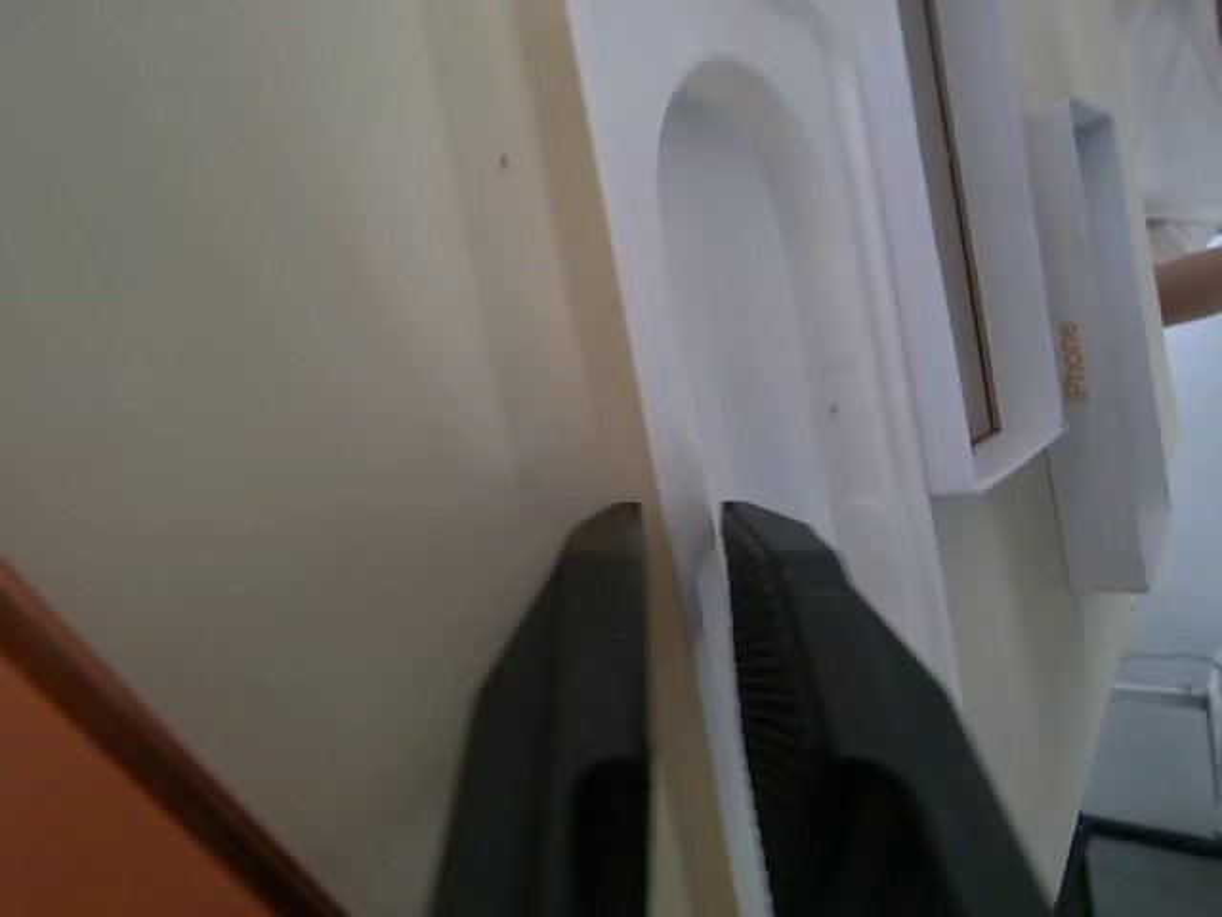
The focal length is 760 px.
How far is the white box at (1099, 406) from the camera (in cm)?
28.8
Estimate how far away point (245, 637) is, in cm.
7.1
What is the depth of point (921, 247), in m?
0.164
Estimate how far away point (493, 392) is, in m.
0.089
